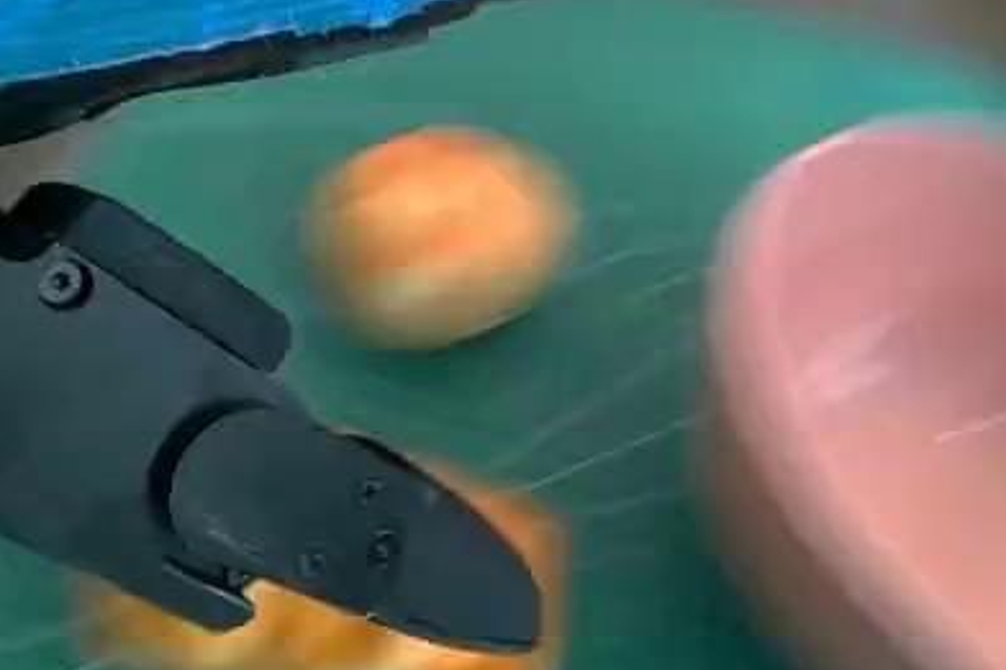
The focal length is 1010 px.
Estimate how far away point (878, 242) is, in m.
0.316
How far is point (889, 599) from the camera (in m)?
0.195
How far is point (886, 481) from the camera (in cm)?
31.6
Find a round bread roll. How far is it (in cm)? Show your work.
Position in the image: (442, 229)
Edge pixels: (396, 138), (490, 327)
Apparent span = √((490 − 396)² + (327 − 138)²) = 211 px
Physical span ≈ 6.7 cm
Distance = focal length × physical span / apparent span = 1010 × 6.7 / 211 = 32.1 cm
